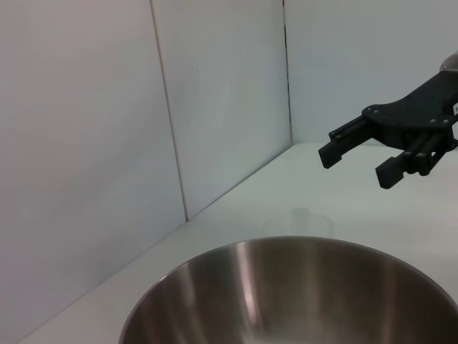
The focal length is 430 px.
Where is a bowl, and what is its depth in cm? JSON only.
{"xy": [275, 290], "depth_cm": 38.2}
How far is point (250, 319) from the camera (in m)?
0.38
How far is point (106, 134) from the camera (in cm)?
50.2
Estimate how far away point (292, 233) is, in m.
0.58
